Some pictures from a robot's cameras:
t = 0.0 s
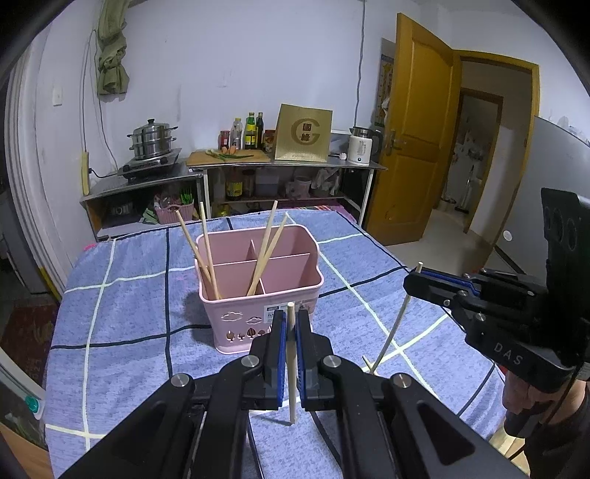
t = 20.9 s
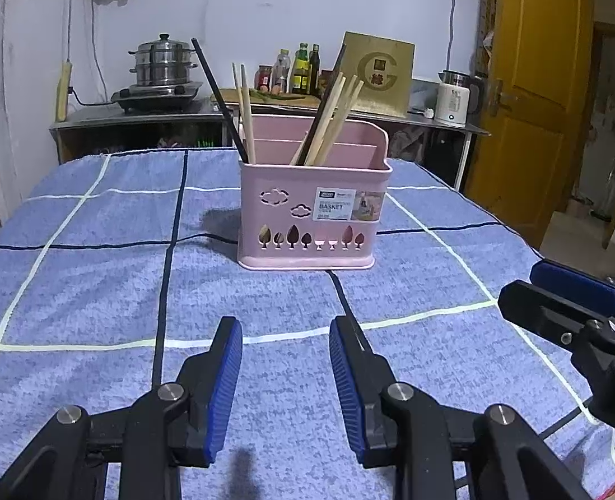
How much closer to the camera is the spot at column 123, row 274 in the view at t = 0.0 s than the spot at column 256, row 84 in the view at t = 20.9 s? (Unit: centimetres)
112.9 cm
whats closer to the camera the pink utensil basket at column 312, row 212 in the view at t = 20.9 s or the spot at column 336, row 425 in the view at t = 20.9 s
the spot at column 336, row 425 in the view at t = 20.9 s
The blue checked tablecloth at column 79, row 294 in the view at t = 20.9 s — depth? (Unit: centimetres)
around 27.0 cm
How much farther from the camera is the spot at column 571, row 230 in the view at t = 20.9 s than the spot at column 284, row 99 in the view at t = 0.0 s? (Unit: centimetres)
114.6 cm
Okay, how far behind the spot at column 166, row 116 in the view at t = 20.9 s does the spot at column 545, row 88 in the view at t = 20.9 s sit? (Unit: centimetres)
around 26.5 cm
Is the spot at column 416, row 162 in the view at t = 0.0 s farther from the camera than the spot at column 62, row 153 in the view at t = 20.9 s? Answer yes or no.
yes
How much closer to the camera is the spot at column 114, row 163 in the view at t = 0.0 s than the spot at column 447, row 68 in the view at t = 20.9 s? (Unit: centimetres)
48.2 cm
